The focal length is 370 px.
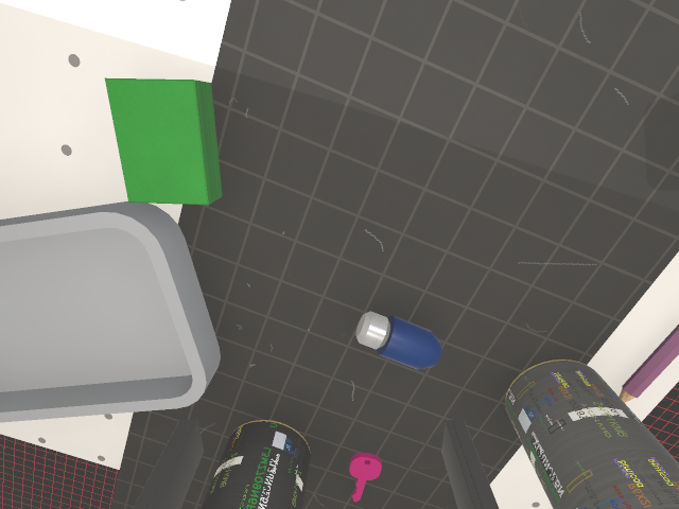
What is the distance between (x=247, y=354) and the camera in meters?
0.212

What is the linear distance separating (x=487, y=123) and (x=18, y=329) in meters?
0.272

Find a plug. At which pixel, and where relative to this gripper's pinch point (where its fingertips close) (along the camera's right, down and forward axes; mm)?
(399, 340), offset (35, -17, 60)

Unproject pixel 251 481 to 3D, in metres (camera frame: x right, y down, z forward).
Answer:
(-0.044, 0.115, 0.186)

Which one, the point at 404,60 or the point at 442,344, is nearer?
the point at 404,60

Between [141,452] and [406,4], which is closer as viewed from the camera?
[406,4]

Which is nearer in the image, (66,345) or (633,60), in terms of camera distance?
(633,60)

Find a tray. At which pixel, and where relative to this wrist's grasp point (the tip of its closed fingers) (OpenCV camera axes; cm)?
[100,314], offset (-12.7, -2.6, 8.4)

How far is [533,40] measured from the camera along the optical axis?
0.148 metres

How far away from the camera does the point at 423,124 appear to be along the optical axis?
161 mm

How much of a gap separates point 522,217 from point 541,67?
6.4 centimetres

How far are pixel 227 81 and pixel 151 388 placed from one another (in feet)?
0.558

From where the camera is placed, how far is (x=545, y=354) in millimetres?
201

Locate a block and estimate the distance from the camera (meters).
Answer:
(166,140), 0.152 meters

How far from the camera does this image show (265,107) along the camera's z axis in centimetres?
16.2

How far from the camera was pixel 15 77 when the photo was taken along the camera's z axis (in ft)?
0.542

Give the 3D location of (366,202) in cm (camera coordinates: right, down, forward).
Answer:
(1.3, -2.5, 17.5)

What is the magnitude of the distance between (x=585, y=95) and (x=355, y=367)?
171mm

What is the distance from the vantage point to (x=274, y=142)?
6.60 inches

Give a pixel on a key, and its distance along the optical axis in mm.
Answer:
(364, 471), 236 mm

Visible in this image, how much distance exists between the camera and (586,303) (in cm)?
18.8
